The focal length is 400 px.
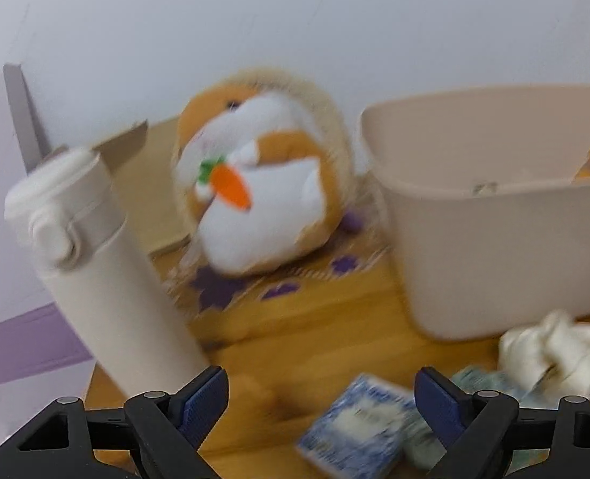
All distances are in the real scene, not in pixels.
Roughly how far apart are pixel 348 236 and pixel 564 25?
1.492 feet

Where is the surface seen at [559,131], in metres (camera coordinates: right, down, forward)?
(0.267, -0.119, 0.335)

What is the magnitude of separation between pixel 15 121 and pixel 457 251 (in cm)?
46.4

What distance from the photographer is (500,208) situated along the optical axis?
173mm

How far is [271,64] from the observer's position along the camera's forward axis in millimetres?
432

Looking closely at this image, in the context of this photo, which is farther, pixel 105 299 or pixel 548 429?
pixel 105 299

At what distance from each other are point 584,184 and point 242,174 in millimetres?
236

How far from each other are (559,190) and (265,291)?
0.25m

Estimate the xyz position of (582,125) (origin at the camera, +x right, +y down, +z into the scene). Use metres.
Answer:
(0.294, -0.128, 0.325)

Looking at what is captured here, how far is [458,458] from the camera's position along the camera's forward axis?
0.212 feet

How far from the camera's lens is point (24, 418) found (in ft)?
1.62

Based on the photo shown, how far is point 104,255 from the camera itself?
0.19 meters

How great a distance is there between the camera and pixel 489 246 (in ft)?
0.62

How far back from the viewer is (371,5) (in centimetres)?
40.5

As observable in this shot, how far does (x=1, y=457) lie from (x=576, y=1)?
70.2 cm

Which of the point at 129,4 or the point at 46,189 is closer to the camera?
the point at 46,189

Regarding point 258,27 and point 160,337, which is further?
point 258,27

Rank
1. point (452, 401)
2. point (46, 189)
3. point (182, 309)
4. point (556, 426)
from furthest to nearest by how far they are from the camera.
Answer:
point (182, 309)
point (46, 189)
point (452, 401)
point (556, 426)

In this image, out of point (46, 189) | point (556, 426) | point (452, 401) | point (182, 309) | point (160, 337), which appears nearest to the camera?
point (556, 426)

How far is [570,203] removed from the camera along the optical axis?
0.541 feet

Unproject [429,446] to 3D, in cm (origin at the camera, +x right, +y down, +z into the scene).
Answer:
(6.6, 10.2, 17.2)

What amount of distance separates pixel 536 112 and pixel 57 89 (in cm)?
53.5

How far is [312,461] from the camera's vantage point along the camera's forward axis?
0.20 meters
